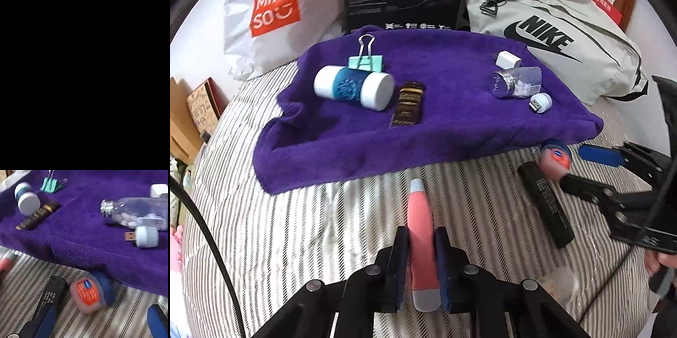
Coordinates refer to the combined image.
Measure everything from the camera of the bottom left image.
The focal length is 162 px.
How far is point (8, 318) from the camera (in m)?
0.149
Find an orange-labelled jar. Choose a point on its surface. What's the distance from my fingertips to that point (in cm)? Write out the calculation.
Where the fingertips would meet: at (103, 308), depth ≈ 12.9 cm
Orange-labelled jar: at (89, 293), depth ≈ 13.9 cm
Ahead = object depth − fingertip depth = 13.9 − 12.9 = 1.0 cm
Right of the fingertips ≈ -1.2 cm
Down from the fingertips ≈ -1.1 cm
Straight-line distance = √(ahead² + right² + down²) = √(1.0² + (-1.2)² + (-1.1)²) = 1.9 cm
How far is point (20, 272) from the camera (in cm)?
18.4
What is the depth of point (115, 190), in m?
0.251
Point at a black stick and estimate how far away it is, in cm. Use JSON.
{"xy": [49, 296], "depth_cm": 15.0}
